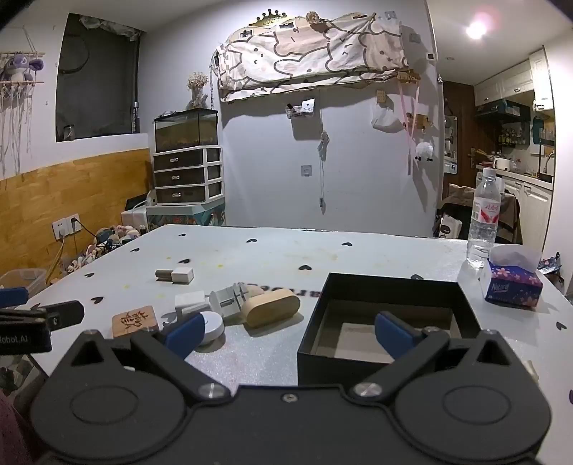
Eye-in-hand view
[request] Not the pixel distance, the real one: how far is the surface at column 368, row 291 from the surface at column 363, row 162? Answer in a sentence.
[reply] That's roughly 0.962m.
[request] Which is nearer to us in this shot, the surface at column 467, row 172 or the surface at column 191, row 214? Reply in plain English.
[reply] The surface at column 191, row 214, by the look of it.
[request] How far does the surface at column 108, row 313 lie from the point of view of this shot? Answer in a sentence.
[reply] I'd estimate 0.385m.
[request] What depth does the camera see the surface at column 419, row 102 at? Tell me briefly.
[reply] Approximately 0.989m.
